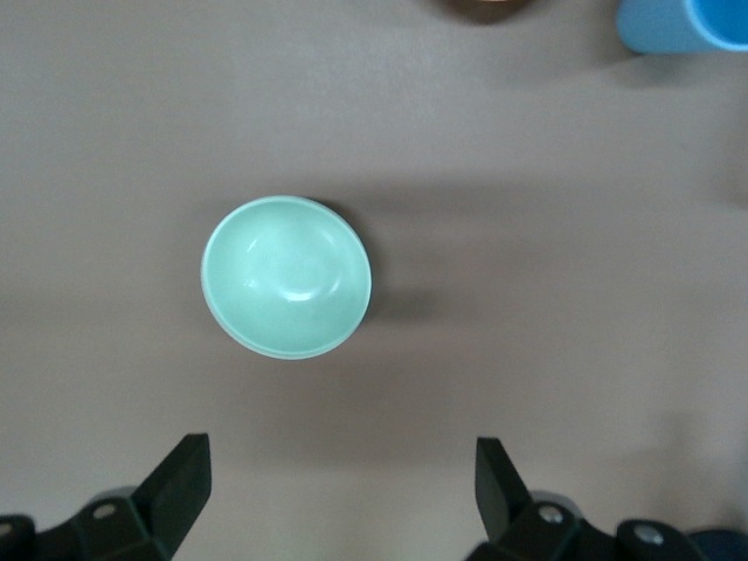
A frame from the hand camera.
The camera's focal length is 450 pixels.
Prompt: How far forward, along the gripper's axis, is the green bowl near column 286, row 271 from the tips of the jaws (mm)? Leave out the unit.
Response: 246

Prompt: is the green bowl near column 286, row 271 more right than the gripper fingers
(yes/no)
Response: No.

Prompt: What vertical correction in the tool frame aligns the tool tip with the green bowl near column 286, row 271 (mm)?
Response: 41 up

